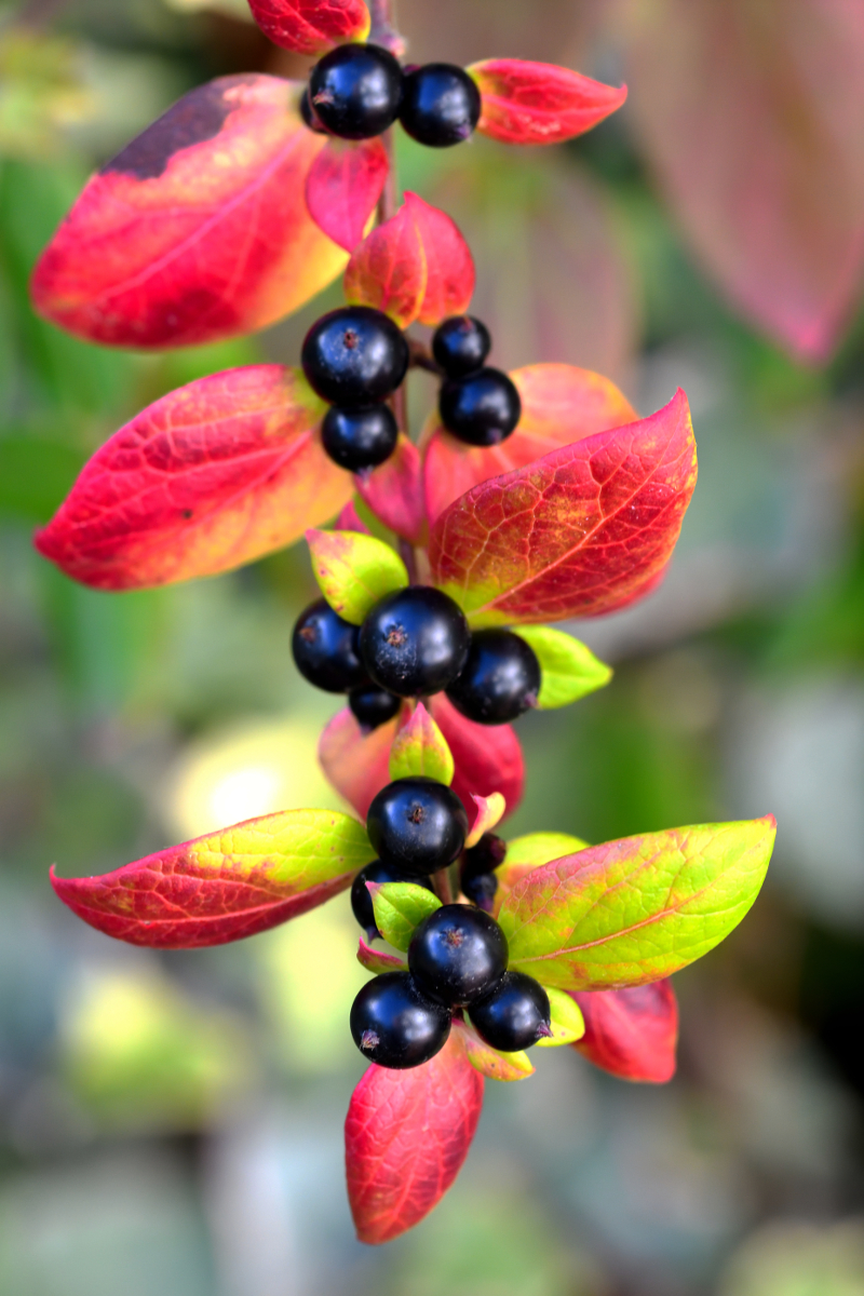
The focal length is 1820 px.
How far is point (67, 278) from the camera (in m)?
0.171
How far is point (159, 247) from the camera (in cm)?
17.0
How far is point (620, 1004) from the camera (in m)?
0.154
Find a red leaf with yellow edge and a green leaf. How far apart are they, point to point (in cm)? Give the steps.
Red leaf with yellow edge: at (225, 880), depth ≈ 14.2 cm
Green leaf: at (636, 903), depth ≈ 13.8 cm
Gap in the image plane ≈ 3.2 cm
Depth gap = 14.2 - 13.8 = 0.4 cm
Total distance = sqrt(gap in the image plane^2 + depth gap^2) = sqrt(3.2^2 + 0.4^2) = 3.2 cm
